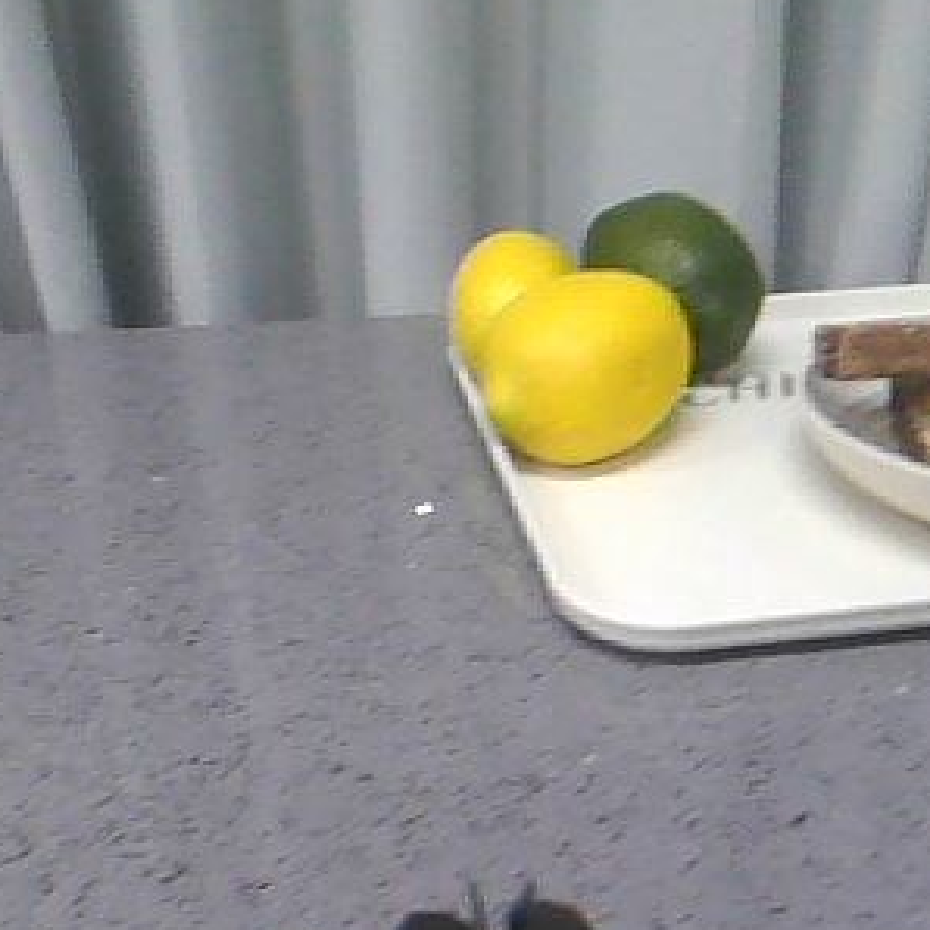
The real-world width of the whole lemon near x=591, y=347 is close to 3 inches.
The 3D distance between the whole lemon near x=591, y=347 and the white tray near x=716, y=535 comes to 3 inches.
